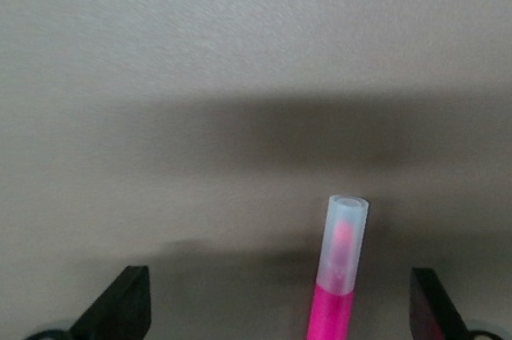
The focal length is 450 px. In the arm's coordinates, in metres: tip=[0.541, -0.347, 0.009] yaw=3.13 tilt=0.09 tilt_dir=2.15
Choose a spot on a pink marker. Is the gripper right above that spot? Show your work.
Pink marker: pixel (341, 245)
Where the gripper would land: (281, 260)
Error right in the image ~ 0.023 m
Error up in the image ~ 0.009 m
Image right, in the arm's axes = (cos(yaw), sin(yaw)) = (cos(3.13), sin(3.13)) = (-1.000, 0.012)
Image up, in the arm's axes = (-sin(yaw), cos(yaw)) = (-0.012, -1.000)
Move = error right * image right + error up * image up = 0.023 * (-1.000, 0.012) + 0.009 * (-0.012, -1.000) = (-0.023, -0.009) m
Target = tip + move = (0.541, -0.347) + (-0.023, -0.009) = (0.518, -0.356) m
Distance to move = sqrt((-0.023)**2 + (-0.009)**2) = 0.025 m
Lined up (within 0.02 m)? 0.025 >= 0.02, so no
